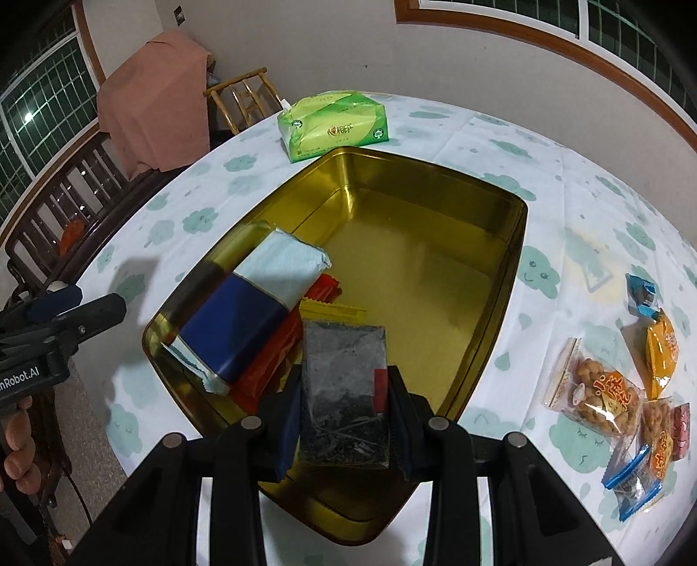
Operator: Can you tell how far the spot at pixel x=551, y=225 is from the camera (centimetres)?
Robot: 20.3 centimetres.
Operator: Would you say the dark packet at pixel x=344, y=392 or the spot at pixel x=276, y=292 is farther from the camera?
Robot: The spot at pixel x=276, y=292, it's more distant.
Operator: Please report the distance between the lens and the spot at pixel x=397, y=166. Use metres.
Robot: I'd say 0.206 metres.
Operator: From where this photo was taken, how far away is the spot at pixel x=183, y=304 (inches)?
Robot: Maybe 6.3 inches.
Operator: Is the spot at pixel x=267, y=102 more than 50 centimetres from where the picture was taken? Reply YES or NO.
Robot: YES
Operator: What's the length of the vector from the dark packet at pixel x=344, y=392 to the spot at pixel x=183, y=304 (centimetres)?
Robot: Approximately 13.0 centimetres.
